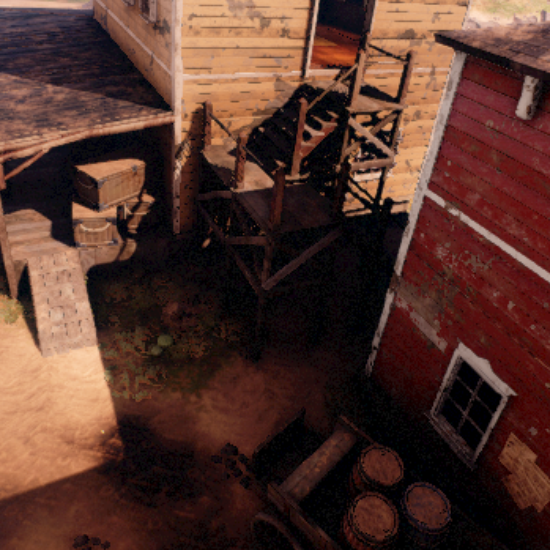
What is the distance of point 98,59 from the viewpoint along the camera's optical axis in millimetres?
13758

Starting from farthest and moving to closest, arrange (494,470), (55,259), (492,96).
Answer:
(55,259)
(494,470)
(492,96)

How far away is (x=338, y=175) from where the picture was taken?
8976mm

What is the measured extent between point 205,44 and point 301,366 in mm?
7185

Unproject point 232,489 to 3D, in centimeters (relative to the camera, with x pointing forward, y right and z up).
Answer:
(888, -71, -351)

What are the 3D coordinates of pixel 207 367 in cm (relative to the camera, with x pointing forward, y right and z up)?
(1082, -142, -188)

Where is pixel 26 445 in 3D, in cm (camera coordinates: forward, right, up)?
(905, -429, -286)

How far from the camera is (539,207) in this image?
5.71 metres

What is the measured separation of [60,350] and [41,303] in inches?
46.6

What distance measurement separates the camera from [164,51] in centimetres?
1071

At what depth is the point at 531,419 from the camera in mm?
6551

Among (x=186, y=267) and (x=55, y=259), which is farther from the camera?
(x=186, y=267)

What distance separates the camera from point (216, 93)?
11.0 meters

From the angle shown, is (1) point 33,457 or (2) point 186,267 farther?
(2) point 186,267

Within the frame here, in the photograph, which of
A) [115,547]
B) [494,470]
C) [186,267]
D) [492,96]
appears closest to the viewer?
[492,96]

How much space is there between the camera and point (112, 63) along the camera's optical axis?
13423mm

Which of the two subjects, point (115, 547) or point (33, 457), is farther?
point (33, 457)

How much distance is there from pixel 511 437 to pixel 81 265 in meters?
9.66

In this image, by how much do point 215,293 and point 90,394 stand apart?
3.84 m

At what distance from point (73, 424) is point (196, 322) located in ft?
10.8

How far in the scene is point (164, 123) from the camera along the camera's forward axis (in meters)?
10.9

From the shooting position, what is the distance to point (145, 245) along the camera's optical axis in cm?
1263

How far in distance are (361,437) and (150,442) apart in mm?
3825
